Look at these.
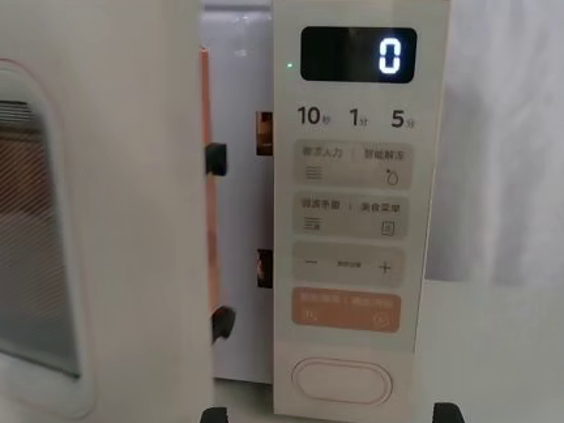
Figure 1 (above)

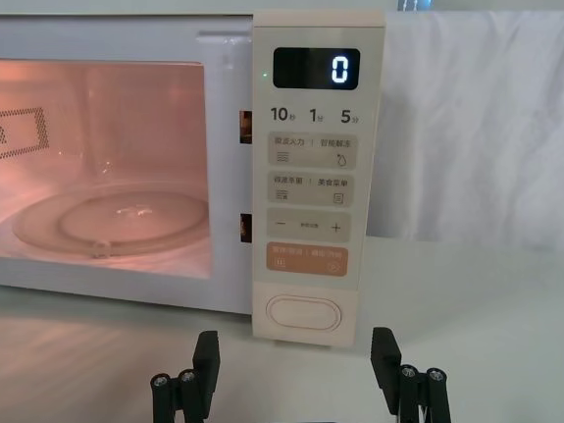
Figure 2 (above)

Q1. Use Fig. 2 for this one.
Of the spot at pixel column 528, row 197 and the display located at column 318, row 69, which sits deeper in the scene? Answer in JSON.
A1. {"result": "spot at pixel column 528, row 197"}

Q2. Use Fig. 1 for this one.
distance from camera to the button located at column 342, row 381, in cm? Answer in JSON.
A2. {"result_cm": 28.6}

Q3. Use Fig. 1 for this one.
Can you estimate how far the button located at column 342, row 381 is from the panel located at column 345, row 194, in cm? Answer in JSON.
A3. {"result_cm": 11.0}

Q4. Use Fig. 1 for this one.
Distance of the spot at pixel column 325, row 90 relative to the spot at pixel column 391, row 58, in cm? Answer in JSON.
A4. {"result_cm": 3.3}

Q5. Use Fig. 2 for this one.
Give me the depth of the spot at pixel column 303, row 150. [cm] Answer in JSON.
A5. {"result_cm": 25.3}

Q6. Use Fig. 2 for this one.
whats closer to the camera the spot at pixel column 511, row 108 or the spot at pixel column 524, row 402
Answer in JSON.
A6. {"result": "spot at pixel column 524, row 402"}

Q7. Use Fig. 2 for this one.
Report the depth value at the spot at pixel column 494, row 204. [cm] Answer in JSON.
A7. {"result_cm": 59.1}

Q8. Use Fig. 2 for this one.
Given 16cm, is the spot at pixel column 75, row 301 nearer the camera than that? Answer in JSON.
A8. {"result": false}

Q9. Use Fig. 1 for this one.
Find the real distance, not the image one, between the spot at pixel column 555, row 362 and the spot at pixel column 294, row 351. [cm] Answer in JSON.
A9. {"result_cm": 23.2}

